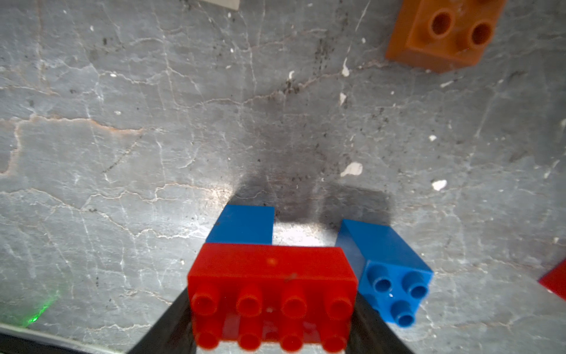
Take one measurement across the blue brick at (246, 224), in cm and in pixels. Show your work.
Real span ≈ 3.2 cm
Edges: (215, 223), (273, 225)
Apparent span = sqrt((273 - 215)^2 + (225 - 223)^2) = 58 px
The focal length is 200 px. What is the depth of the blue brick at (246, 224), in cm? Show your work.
Depth = focal length * real span / apparent span = 200 * 3.2 / 58 = 11.0 cm
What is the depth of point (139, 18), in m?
0.102
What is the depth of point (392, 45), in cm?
9.5
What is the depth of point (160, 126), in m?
0.117
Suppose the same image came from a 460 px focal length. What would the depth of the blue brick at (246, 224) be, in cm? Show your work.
Depth = focal length * real span / apparent span = 460 * 3.2 / 58 = 25.4 cm
